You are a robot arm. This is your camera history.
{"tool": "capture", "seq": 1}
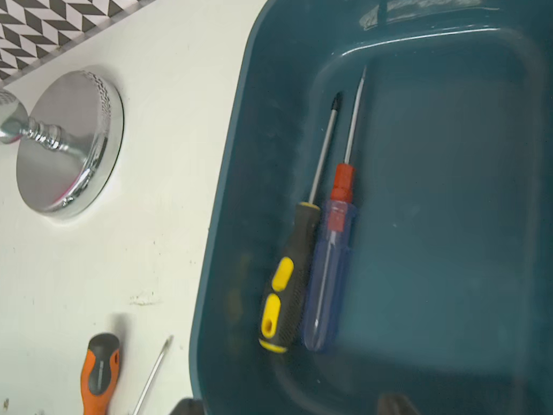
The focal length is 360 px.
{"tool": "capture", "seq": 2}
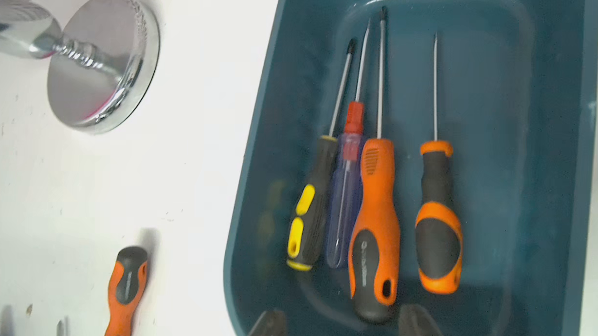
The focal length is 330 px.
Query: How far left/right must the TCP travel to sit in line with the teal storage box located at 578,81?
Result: Right by 107 millimeters
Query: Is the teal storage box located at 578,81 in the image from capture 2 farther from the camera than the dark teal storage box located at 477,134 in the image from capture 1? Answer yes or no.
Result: No
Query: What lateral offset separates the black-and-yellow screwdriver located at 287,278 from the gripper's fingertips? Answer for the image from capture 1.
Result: Right by 10 millimeters
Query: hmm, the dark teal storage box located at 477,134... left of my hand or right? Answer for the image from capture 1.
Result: Right
